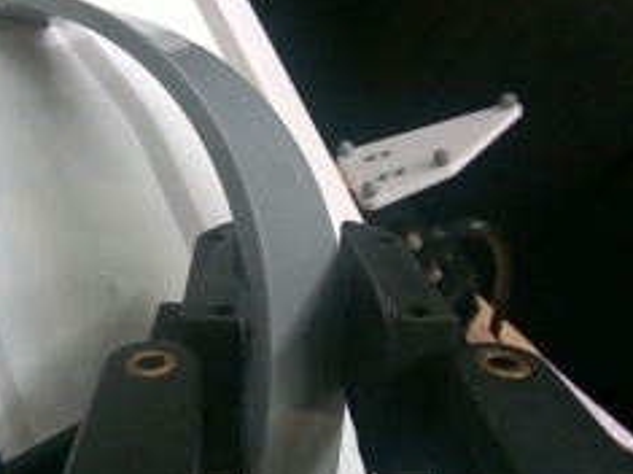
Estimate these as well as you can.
Input: Which one is more distant from the lens: pixel <620, 79> or pixel <591, 469>?
(A) pixel <620, 79> (B) pixel <591, 469>
Output: (A) pixel <620, 79>
Input: Depth estimate for pixel <313, 308>, please.
(A) 161 millimetres (B) 94 millimetres
Output: (B) 94 millimetres
Input: From this vantage point, how far off is pixel <505, 179>?
(A) 2066 millimetres (B) 1475 millimetres (C) 1053 millimetres
Output: (C) 1053 millimetres
Input: Say the depth of pixel <548, 211>.
(A) 1027 millimetres (B) 541 millimetres (C) 1952 millimetres (D) 285 millimetres
Output: (A) 1027 millimetres
